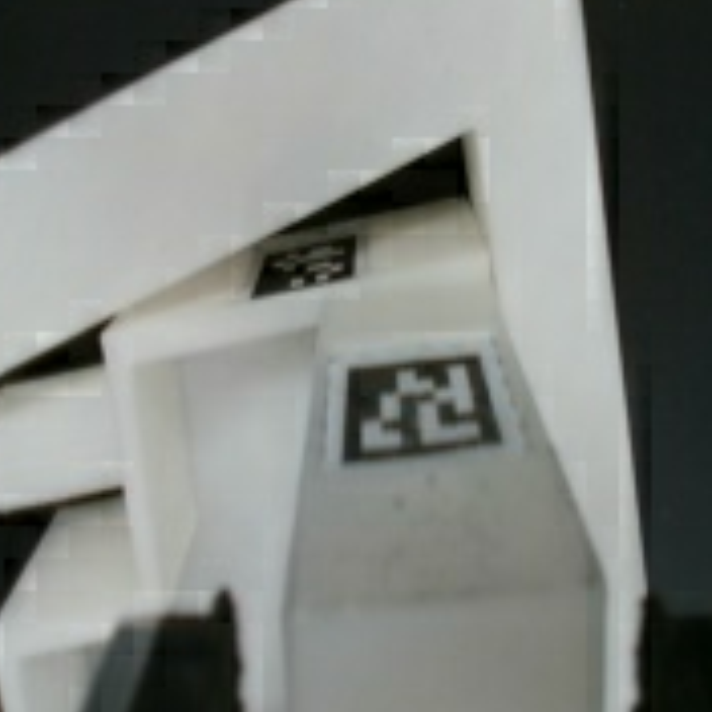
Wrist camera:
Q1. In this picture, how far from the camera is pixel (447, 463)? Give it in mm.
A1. 76 millimeters.

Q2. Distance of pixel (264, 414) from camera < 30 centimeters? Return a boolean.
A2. True

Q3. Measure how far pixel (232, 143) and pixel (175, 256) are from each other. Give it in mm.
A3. 16 millimeters.

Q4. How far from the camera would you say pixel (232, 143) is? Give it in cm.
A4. 11.4 centimeters.

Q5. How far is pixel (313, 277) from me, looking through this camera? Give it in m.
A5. 0.122 meters.

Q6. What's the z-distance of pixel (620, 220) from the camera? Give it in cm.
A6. 14.2 centimeters.

